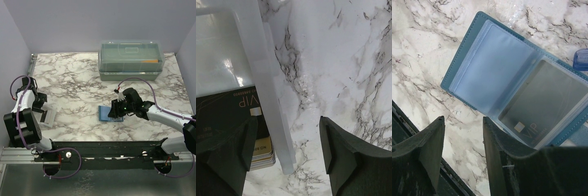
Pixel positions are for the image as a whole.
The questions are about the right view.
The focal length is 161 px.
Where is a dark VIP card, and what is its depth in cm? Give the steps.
Location: (546, 98)
Edges: (518, 136), (566, 74)
Span in pixels = sqrt((566 - 518)^2 + (136 - 74)^2) = 78 px
Physical span ≈ 8.5 cm
Depth = focal length * physical span / span in pixels = 161 * 8.5 / 78 = 17.5 cm
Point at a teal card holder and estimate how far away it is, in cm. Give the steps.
Location: (488, 73)
Edges: (456, 52), (584, 121)
Span in pixels = sqrt((584 - 456)^2 + (121 - 52)^2) = 145 px
Physical span ≈ 15.6 cm
Depth = focal length * physical span / span in pixels = 161 * 15.6 / 145 = 17.3 cm
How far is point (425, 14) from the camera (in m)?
0.246
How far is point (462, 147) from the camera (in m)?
0.248
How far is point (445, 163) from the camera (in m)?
0.274
